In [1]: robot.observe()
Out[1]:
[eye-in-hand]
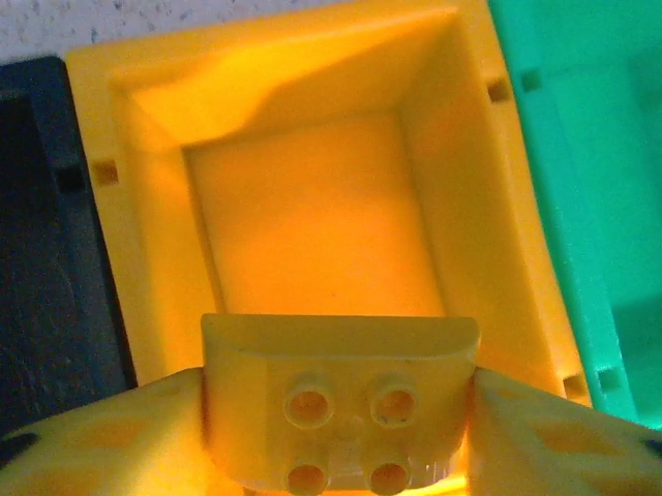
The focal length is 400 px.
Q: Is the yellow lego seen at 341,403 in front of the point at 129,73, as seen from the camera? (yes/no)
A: Yes
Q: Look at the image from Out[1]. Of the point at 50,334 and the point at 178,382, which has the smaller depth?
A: The point at 178,382 is nearer.
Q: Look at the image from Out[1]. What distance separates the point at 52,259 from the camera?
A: I'd estimate 17.8 centimeters.
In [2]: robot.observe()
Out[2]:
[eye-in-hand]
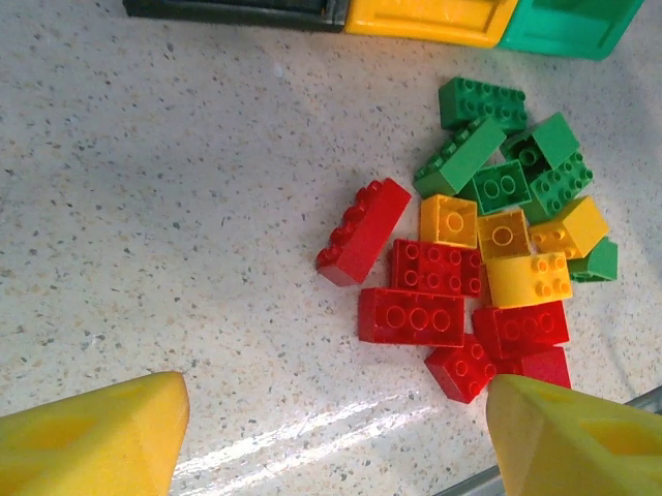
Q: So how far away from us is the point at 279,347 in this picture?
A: 23.0 centimeters from the camera.
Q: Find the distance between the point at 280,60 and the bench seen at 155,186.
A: The distance is about 11.4 centimeters.
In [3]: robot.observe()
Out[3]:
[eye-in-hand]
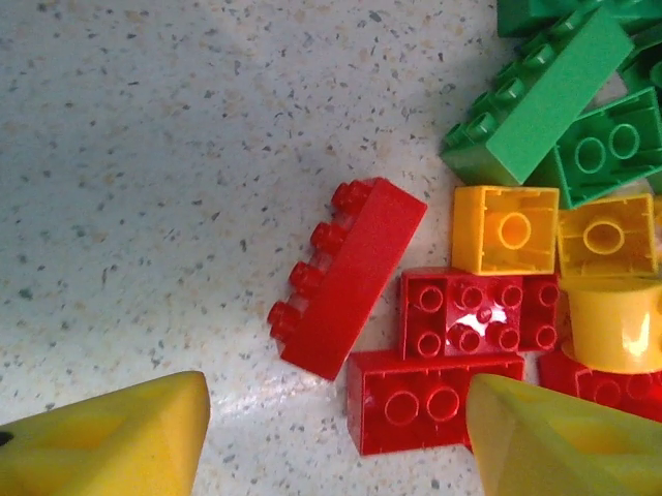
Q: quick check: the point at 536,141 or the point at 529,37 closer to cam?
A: The point at 536,141 is closer to the camera.
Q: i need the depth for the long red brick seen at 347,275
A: Around 12.3 centimeters.
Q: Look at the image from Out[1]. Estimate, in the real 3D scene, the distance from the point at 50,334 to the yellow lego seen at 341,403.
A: I get 16.2 centimeters.
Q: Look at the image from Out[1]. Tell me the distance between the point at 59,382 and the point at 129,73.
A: Looks like 14.4 centimeters.
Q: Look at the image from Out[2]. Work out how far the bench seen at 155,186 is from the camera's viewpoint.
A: Roughly 21.8 centimeters from the viewpoint.
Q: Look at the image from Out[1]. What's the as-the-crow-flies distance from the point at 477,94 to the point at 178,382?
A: approx 11.0 centimeters
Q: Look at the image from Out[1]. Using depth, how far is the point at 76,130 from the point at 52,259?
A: Straight line: 9.8 centimeters.
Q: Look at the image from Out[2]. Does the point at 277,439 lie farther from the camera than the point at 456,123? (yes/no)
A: No
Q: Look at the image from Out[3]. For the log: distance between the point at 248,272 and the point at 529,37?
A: It comes to 14.4 centimeters.
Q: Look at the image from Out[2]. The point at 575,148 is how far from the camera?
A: 29.8 centimeters.
